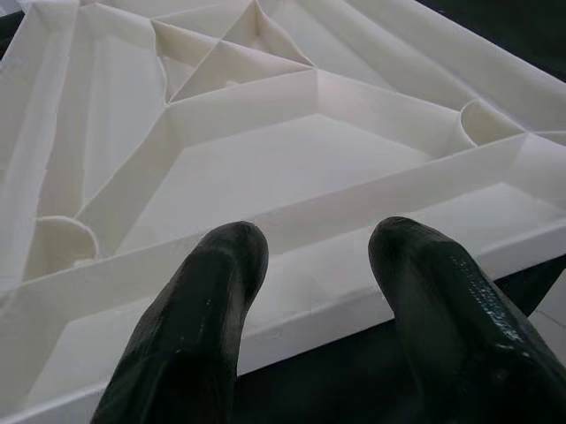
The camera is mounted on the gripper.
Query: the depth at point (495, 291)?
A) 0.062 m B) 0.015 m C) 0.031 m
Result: A
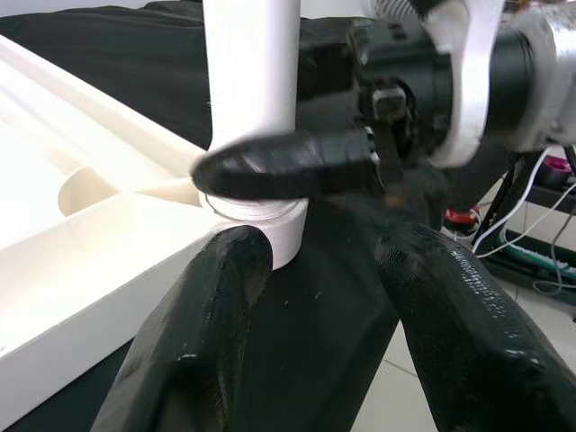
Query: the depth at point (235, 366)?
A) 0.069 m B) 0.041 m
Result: A
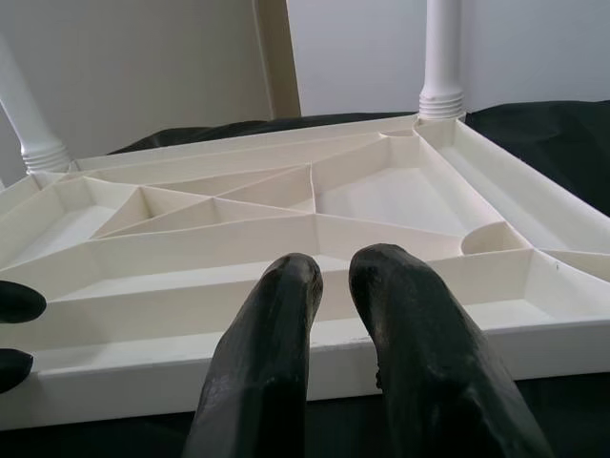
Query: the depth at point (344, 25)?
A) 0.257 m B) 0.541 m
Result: B
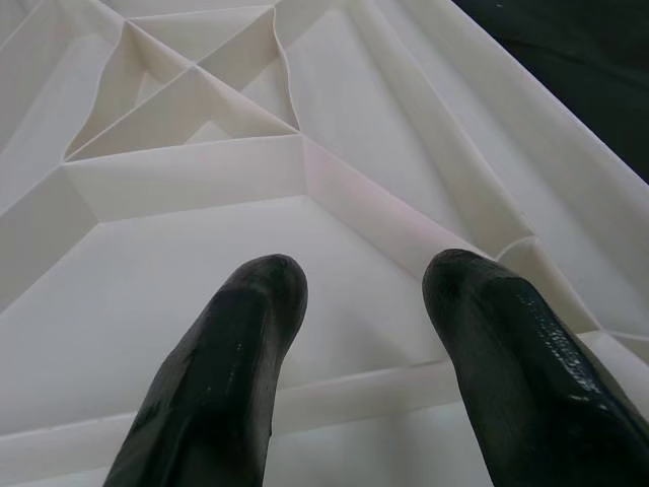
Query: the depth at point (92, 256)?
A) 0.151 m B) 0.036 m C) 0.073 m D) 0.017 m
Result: A
